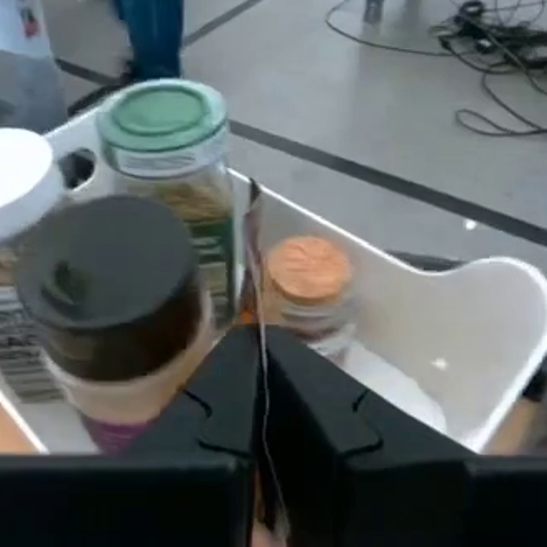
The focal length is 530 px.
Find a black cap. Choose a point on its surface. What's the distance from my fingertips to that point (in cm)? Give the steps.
Where the fingertips would meet: at (253, 345), depth ≈ 10.9 cm
Black cap: at (106, 267), depth ≈ 12.3 cm
Forward = object depth - fingertip depth = 12.3 - 10.9 = 1.4 cm
Right of the fingertips ≈ -3.3 cm
Down from the fingertips ≈ -1.5 cm
Distance = sqrt(forward^2 + right^2 + down^2) = sqrt(1.4^2 + (-3.3)^2 + (-1.5)^2) = 3.9 cm
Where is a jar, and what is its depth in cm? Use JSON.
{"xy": [160, 119], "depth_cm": 17.5}
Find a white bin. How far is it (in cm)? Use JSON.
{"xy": [457, 331], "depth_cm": 18.4}
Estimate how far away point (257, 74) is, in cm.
217.0
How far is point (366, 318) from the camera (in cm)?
21.6
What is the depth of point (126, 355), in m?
0.120
